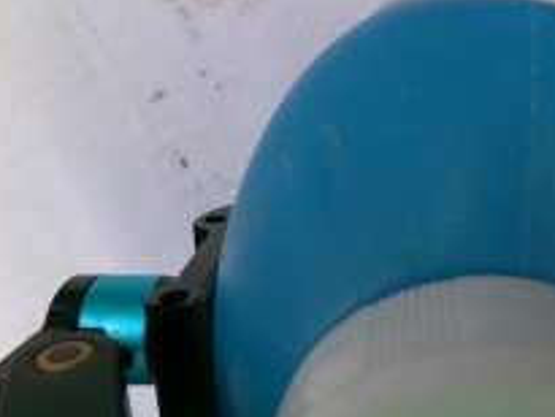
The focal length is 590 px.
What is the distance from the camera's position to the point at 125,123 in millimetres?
282

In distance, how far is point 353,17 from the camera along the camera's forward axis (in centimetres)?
25.4

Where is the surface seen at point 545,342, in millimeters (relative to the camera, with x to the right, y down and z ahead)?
(29, 14, 59)

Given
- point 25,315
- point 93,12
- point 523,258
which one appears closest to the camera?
point 523,258

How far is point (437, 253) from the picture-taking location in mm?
77

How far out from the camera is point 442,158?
78 mm

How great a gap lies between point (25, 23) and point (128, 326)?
21.8 cm

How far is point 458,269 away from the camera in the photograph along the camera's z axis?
0.250 feet

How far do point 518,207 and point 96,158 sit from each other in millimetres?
243

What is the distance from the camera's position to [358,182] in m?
0.082

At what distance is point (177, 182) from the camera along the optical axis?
28.5 cm

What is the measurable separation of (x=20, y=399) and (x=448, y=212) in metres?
0.060

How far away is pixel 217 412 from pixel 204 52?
0.199m

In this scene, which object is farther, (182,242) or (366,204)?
(182,242)

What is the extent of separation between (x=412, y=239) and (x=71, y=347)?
53 millimetres

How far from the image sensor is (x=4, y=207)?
0.302m

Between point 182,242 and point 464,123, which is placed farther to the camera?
point 182,242

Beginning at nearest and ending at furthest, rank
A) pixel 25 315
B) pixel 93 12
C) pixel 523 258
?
pixel 523 258 → pixel 93 12 → pixel 25 315

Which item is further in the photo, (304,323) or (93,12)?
(93,12)

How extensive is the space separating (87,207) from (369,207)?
23.7 cm

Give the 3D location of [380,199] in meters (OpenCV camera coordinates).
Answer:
(0.014, -0.001, 0.080)

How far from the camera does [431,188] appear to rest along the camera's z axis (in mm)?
78

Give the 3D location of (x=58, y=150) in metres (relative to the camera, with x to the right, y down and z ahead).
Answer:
(-0.099, -0.026, 0.290)
